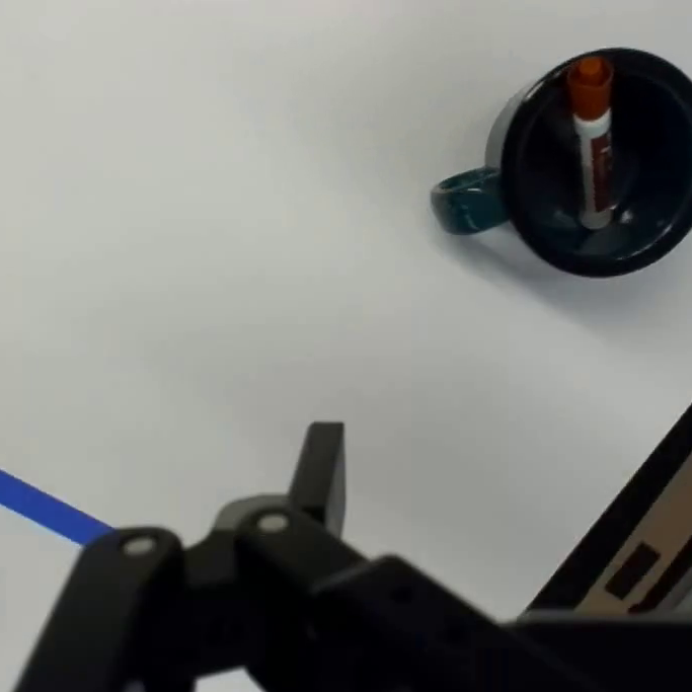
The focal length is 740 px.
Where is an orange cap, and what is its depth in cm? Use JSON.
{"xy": [591, 69], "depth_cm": 32.0}
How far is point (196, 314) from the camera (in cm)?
45.7
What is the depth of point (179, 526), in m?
0.50
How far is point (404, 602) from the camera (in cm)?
9.0
